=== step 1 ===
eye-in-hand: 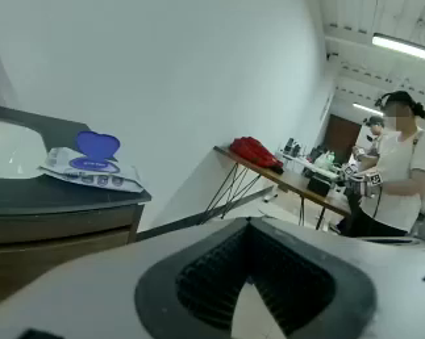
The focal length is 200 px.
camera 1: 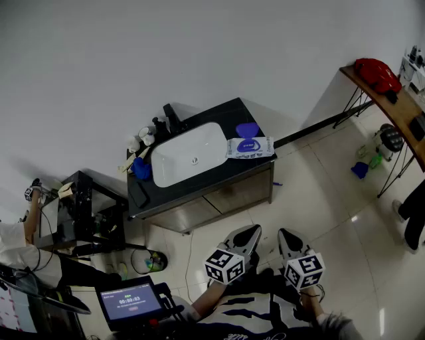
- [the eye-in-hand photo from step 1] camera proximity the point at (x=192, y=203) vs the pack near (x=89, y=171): The pack near (x=89, y=171)
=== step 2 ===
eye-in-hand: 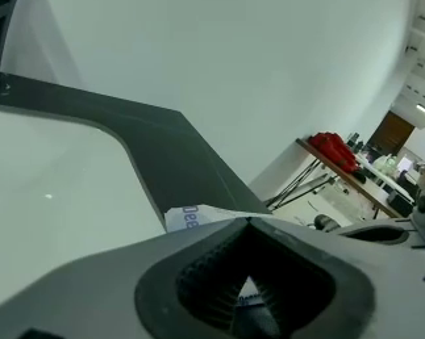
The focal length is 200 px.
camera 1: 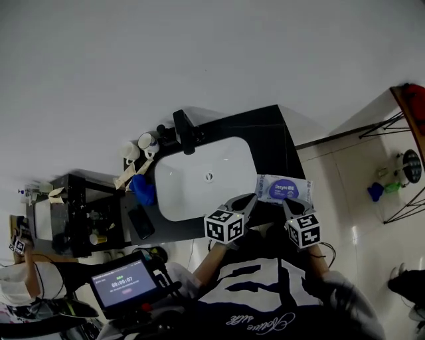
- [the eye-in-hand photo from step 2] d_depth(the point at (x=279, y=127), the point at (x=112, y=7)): 0.67 m
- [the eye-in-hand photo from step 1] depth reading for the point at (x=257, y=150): 1.48 m
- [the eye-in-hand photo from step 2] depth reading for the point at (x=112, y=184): 0.25 m
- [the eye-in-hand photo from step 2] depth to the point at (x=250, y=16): 0.39 m
